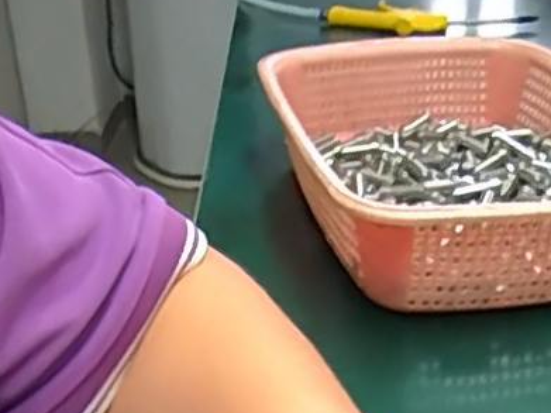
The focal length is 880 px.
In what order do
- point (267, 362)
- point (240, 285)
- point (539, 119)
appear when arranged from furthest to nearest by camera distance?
point (539, 119) → point (240, 285) → point (267, 362)

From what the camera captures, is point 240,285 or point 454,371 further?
point 454,371

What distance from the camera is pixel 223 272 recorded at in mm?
348

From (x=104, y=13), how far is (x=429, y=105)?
217.8cm

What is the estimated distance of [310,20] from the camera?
1.067 m

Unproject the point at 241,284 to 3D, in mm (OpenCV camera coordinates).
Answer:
(-13, 30, 343)

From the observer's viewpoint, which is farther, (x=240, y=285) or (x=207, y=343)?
(x=240, y=285)

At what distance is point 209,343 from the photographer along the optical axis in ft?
1.009

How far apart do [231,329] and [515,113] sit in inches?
16.00

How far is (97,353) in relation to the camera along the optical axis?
0.307 meters

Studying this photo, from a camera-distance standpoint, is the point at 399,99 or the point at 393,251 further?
the point at 399,99

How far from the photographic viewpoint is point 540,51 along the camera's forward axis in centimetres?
62.0

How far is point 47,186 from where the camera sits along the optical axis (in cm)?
29.4

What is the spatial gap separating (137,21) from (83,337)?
7.284 ft

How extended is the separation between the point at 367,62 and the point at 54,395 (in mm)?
407

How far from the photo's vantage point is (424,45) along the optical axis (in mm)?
657

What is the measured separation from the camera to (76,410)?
1.038 ft

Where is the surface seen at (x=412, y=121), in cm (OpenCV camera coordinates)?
(10.6, -6.5, 67.2)

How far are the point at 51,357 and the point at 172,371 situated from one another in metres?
0.041

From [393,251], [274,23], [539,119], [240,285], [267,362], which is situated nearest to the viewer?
[267,362]

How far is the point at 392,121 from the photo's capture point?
66.3 cm

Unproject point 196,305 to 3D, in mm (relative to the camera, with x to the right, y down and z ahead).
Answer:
(-29, 36, 326)
